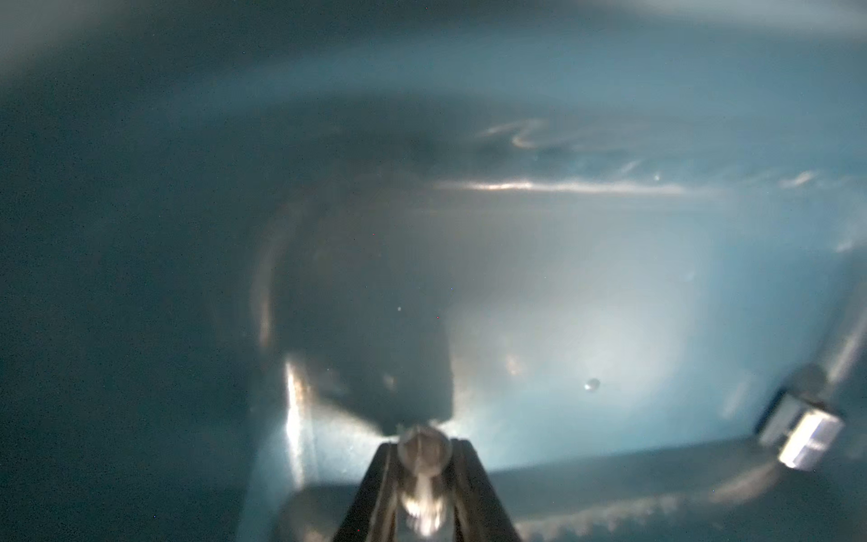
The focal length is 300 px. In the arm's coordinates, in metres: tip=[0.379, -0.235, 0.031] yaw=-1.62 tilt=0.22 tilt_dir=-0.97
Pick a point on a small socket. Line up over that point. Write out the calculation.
Small socket: pixel (422, 469)
Spot straight below the gripper: (428, 446)
Error right in the picture ≈ -0.003 m
Error up in the picture ≈ 0.006 m (measured in the arm's xy plane; from this camera angle, the point appears below the landing spot)
Picture right, in the arm's axes = (cos(yaw), sin(yaw)) = (cos(-1.62), sin(-1.62)) = (-0.049, -0.999)
Picture up, in the arm's axes = (-sin(yaw), cos(yaw)) = (0.999, -0.049)
Move = error right · picture right + error up · picture up = -0.003 · (-0.049, -0.999) + 0.006 · (0.999, -0.049) = (0.006, 0.003) m
Goal = tip + move = (0.379, -0.235) + (0.006, 0.003) = (0.385, -0.232) m
Length of the move = √(0.006² + 0.003²) = 0.007 m
Lined up before the move (within 0.02 m)? 0.007 < 0.02, so yes
